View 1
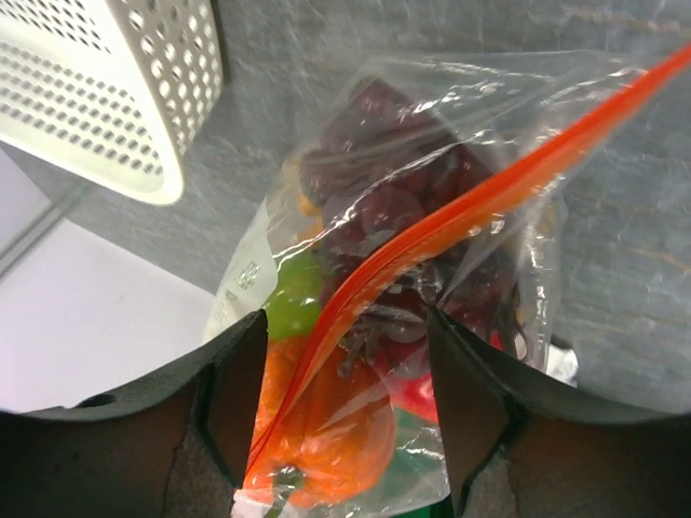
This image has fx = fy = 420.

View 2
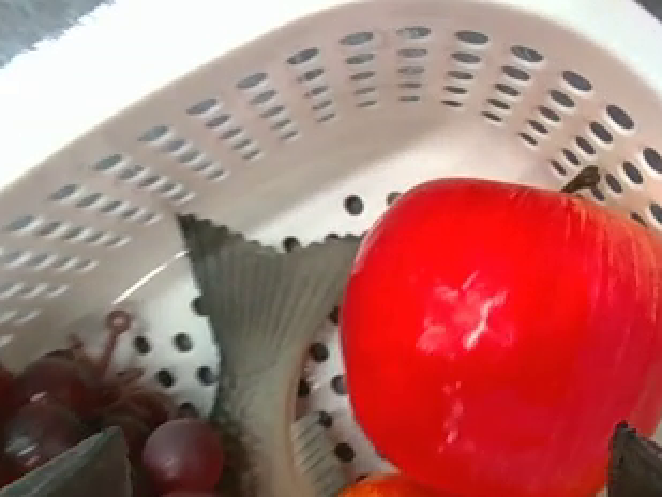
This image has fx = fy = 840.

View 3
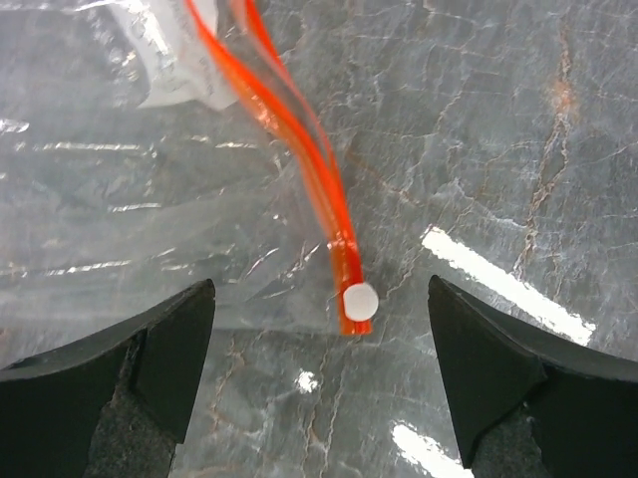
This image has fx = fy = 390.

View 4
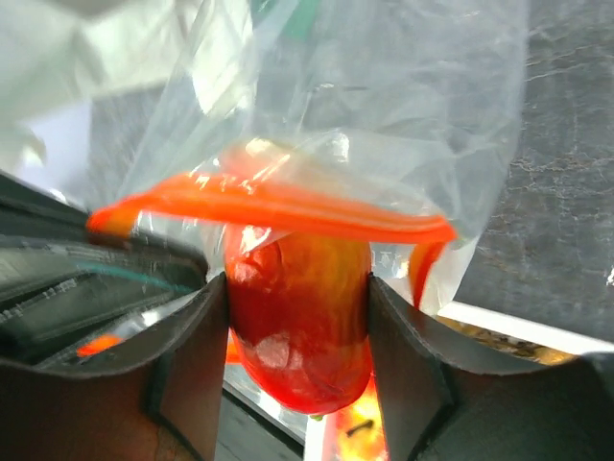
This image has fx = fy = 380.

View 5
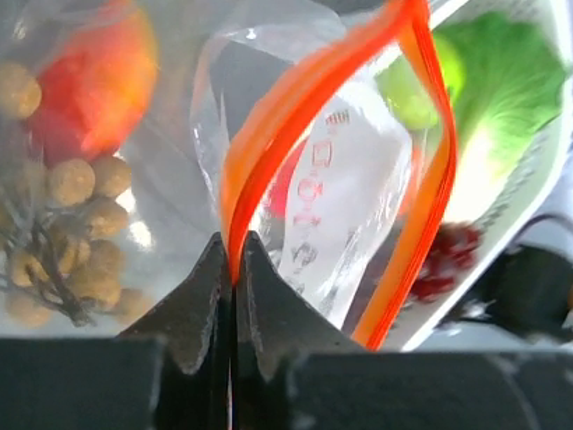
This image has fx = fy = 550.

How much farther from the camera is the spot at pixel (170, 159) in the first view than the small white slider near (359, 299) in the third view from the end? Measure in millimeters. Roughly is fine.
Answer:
54 mm
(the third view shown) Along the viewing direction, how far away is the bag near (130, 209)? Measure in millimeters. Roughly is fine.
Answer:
~189 mm
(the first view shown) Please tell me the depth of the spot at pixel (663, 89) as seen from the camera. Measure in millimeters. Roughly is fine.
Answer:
~171 mm
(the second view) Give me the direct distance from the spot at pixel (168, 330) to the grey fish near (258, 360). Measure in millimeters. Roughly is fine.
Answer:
~32 mm
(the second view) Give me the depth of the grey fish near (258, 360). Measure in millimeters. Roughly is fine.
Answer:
~232 mm
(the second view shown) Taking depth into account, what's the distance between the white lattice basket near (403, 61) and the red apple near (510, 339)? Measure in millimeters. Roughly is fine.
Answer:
~66 mm
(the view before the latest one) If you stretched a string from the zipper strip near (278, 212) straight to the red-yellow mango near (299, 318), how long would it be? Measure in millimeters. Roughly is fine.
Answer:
~37 mm
